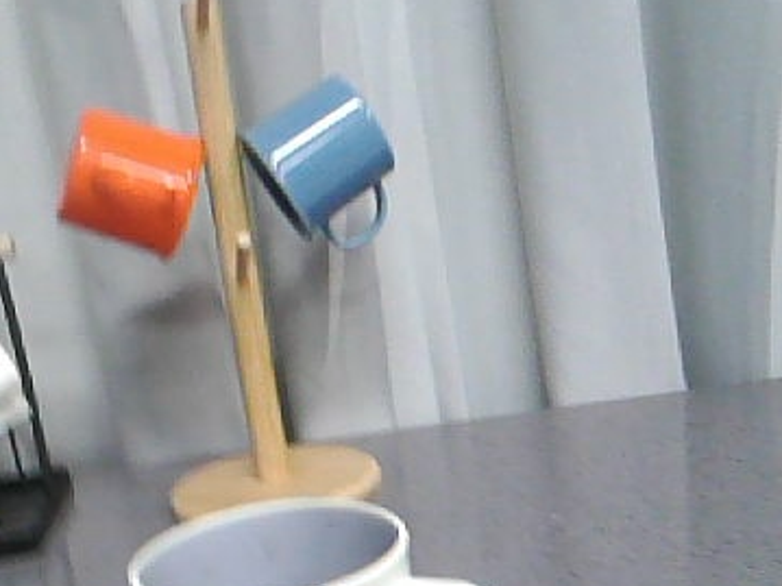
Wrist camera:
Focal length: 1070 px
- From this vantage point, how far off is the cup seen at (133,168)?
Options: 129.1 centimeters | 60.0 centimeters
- 60.0 centimeters
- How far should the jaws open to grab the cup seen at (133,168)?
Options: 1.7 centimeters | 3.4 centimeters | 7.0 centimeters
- 7.0 centimeters
